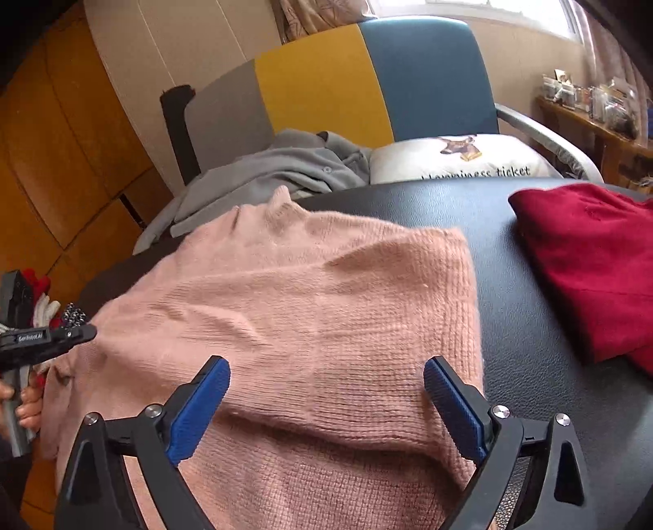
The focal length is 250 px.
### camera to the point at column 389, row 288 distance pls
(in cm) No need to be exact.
17 cm

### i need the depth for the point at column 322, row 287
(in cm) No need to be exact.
19 cm

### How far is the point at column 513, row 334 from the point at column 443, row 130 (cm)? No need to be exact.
72 cm

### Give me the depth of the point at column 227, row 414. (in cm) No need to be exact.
14 cm

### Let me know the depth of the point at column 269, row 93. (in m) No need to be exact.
0.63 m

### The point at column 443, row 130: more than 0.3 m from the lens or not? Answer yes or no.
yes

